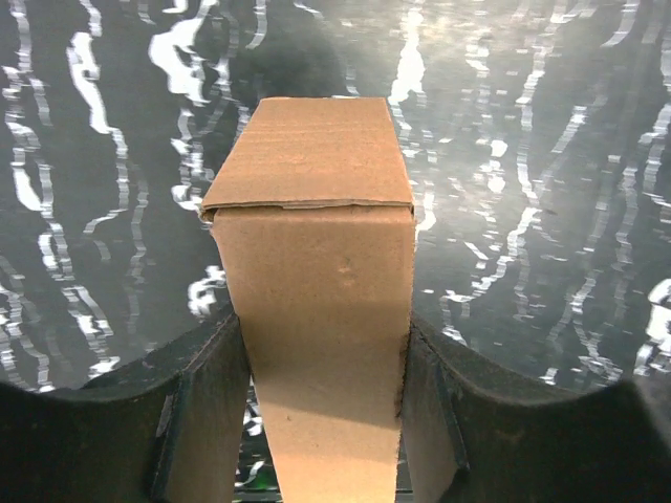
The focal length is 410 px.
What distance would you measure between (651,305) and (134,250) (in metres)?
0.356

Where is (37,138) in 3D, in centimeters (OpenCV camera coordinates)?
(-17.3, -6.9, 24.2)

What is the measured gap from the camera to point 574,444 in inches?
1.80

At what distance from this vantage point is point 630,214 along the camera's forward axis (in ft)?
0.838

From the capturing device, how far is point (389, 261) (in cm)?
10.2

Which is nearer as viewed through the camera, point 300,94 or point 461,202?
point 300,94

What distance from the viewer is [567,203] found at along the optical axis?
253mm

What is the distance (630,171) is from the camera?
244 mm

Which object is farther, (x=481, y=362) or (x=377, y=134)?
(x=377, y=134)

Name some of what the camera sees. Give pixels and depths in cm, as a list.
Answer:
- paper box (320, 272): 10.6 cm

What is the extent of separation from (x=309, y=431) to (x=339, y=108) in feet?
0.384

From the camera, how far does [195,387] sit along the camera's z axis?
0.082 metres

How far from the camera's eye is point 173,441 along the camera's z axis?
0.071 meters

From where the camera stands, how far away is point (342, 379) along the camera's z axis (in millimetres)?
131

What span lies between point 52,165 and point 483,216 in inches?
10.54

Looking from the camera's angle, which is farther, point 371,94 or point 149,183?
point 149,183

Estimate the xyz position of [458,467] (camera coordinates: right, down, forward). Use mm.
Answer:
(24, 38, 73)

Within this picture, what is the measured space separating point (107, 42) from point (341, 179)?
19.3 cm
